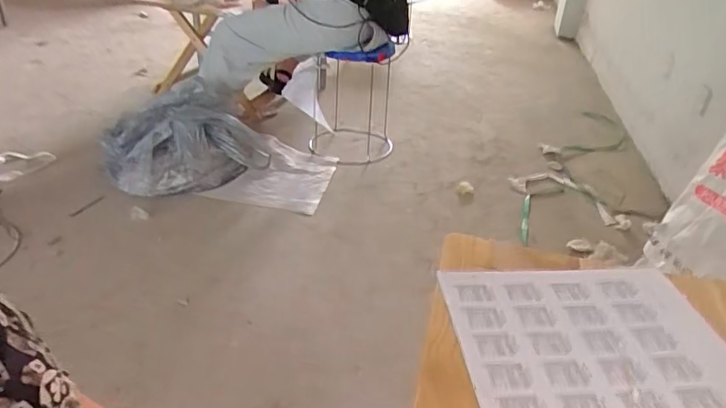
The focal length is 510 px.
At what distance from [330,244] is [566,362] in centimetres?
107.4

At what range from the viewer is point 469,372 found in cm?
49.9

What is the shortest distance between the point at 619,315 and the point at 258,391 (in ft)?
2.543

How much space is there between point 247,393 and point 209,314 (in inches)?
10.55

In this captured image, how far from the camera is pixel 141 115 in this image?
1710 mm

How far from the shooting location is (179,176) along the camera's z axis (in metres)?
1.629

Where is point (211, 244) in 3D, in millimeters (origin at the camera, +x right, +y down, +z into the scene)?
(-447, 120, 1494)

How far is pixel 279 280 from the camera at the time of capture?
135.2cm

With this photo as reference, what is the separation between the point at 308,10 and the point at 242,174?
611mm

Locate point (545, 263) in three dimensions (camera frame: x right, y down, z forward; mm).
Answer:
(232, 76, 644)

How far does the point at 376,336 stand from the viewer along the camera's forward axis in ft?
3.922

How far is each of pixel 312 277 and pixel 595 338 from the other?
2.950 feet

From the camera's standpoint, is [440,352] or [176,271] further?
[176,271]

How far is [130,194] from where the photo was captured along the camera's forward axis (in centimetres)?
168.5

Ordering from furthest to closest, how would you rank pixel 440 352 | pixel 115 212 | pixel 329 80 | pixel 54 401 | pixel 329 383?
pixel 329 80 > pixel 115 212 > pixel 329 383 > pixel 440 352 > pixel 54 401

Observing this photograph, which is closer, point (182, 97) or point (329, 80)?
point (182, 97)

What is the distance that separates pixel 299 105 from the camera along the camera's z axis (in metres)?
1.888

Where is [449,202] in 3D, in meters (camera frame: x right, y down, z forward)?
(0.299, -0.006, 1.747)

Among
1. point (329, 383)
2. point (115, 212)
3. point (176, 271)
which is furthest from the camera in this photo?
point (115, 212)

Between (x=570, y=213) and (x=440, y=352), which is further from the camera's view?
(x=570, y=213)

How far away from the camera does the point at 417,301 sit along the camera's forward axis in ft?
4.423

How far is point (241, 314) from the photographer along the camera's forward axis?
1259mm

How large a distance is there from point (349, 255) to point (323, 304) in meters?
0.249
